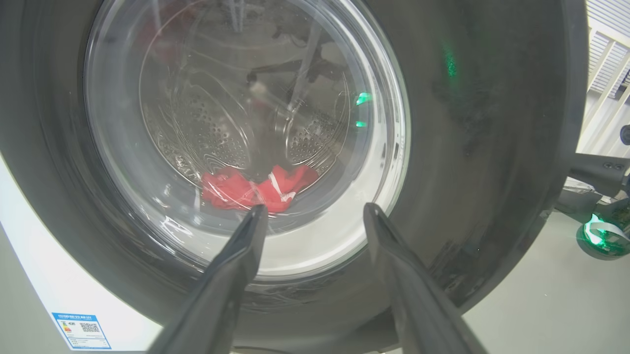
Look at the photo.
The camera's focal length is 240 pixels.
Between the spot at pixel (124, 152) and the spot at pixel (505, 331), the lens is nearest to the spot at pixel (124, 152).
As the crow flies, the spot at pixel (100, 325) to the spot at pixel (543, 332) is 39.8 in.
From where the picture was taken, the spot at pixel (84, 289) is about 12.8 in away.
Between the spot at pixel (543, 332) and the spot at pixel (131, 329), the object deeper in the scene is the spot at pixel (543, 332).
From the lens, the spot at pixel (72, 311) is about 13.4 in away.
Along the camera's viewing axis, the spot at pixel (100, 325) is 14.2 in out.
